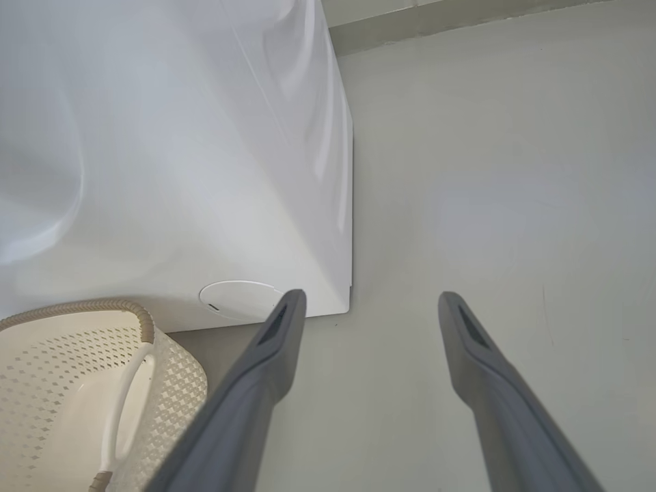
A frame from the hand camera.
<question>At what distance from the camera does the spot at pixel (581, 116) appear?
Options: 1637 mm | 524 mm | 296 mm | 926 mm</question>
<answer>524 mm</answer>
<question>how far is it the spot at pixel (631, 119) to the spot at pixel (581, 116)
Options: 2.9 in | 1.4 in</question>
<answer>2.9 in</answer>
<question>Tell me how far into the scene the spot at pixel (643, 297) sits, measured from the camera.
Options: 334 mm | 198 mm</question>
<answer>334 mm</answer>
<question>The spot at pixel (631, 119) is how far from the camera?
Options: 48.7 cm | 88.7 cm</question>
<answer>48.7 cm</answer>
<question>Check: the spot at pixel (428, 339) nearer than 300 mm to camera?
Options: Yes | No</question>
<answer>No</answer>
